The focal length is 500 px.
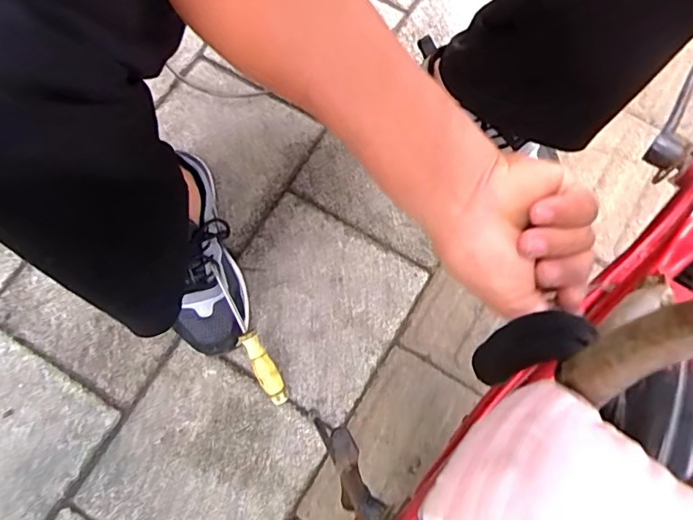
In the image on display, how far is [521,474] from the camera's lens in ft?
0.42

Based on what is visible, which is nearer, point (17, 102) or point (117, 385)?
point (17, 102)

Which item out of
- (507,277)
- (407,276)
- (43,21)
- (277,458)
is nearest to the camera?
(43,21)

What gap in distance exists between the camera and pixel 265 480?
0.64 meters

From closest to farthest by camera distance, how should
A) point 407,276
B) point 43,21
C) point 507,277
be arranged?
point 43,21, point 507,277, point 407,276

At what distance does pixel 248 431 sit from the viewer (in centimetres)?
66.2

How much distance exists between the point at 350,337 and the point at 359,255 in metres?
0.12

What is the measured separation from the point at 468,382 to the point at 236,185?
441 millimetres

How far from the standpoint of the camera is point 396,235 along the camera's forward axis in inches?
28.91

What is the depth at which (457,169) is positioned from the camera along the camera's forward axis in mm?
316

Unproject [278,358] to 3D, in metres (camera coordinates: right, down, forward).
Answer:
(-0.092, 0.133, 0.687)

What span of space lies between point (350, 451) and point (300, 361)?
197 millimetres

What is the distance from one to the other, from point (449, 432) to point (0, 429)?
591 mm

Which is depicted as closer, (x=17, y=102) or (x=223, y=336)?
(x=17, y=102)

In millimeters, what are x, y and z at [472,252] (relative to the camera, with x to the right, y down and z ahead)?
(80, -5, 318)

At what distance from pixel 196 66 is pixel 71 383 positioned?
0.52 meters

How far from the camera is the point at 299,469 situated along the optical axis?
0.64 metres

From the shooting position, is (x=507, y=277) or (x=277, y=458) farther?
(x=277, y=458)

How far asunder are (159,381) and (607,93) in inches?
25.88

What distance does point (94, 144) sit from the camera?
1.046 feet

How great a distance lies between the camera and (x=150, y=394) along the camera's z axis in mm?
685

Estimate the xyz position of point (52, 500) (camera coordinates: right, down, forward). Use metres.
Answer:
(-0.371, 0.304, 0.644)

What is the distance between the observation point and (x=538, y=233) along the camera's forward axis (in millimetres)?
311
